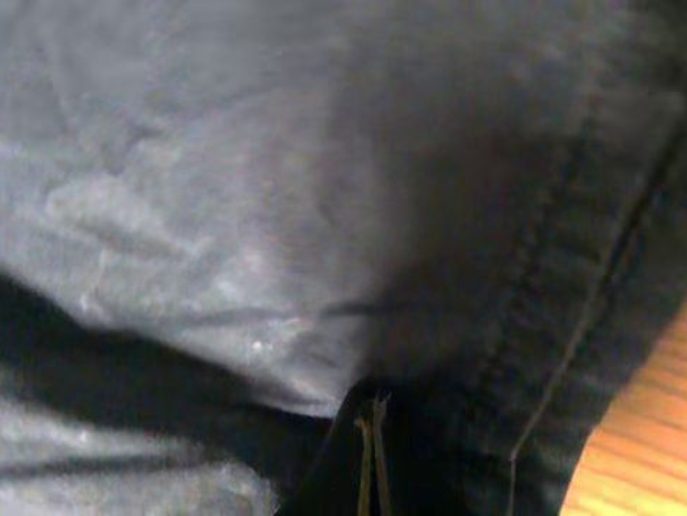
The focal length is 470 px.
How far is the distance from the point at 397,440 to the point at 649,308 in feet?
0.165

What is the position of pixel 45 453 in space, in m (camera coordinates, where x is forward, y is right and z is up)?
(0.127, -0.079, -0.052)

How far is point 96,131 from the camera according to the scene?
0.324 ft

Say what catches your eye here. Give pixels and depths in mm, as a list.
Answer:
- stitched hem (588,287): 81 mm

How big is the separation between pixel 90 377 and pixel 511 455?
0.102 m

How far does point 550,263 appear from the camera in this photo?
83mm

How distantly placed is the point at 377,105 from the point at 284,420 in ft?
0.240

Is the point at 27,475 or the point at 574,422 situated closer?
the point at 574,422

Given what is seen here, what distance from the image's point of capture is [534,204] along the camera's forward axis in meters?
0.080

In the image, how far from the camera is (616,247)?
0.256 ft

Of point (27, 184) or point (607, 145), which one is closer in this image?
point (607, 145)

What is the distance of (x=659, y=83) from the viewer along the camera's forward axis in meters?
0.067

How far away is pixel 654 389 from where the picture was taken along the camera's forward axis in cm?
8.3

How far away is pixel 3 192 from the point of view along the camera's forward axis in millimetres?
109

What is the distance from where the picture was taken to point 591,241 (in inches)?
3.11

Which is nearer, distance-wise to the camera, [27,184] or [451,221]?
[451,221]

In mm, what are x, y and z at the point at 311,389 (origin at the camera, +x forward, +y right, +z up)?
(104, -7, -29)

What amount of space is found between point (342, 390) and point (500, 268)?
1.69 inches
